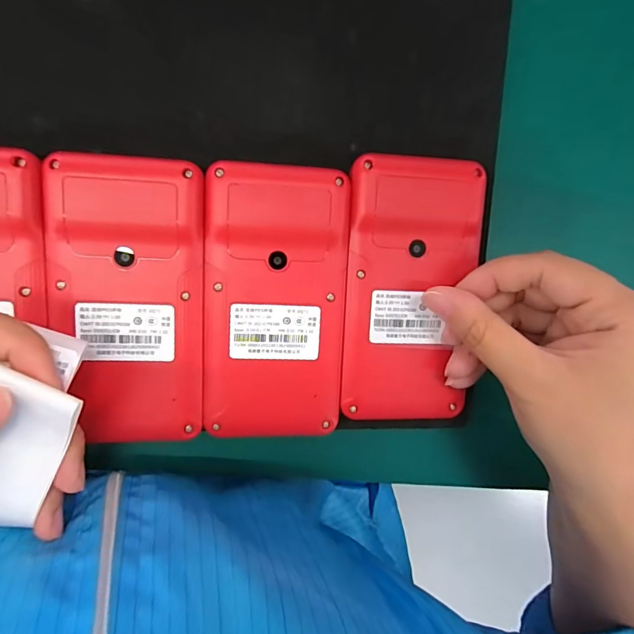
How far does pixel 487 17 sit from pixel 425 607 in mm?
281

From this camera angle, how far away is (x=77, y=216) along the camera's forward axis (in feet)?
0.570

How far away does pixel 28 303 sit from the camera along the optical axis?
0.589 ft

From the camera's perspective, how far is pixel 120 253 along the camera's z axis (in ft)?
0.588

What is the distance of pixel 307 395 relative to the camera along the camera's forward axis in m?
0.203

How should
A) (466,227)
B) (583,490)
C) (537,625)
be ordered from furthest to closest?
(537,625), (466,227), (583,490)

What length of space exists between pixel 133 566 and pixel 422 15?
0.836ft

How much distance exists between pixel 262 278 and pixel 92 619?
0.432 ft

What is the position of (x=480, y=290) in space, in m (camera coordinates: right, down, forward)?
(0.069, -0.011, 0.186)

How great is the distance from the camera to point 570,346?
17.0 cm

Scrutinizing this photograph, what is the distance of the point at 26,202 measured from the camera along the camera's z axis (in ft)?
0.564

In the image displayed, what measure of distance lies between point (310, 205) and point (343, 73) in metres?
0.067

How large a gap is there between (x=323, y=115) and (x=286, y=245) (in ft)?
0.215

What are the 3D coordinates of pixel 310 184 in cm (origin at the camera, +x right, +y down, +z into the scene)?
(-0.3, -5.6, 18.6)

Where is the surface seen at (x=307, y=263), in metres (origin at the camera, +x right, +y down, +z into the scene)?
(-0.004, -0.024, 0.192)

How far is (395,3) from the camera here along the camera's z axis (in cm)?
19.8

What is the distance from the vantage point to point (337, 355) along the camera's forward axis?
20.3cm

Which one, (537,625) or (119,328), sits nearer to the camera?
(119,328)

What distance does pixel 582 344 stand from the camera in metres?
0.166

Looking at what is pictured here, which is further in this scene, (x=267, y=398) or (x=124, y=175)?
(x=267, y=398)

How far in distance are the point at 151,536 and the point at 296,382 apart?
3.27 inches

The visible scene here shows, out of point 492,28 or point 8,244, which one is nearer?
point 8,244

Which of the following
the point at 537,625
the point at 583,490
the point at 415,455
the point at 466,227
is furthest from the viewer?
the point at 537,625
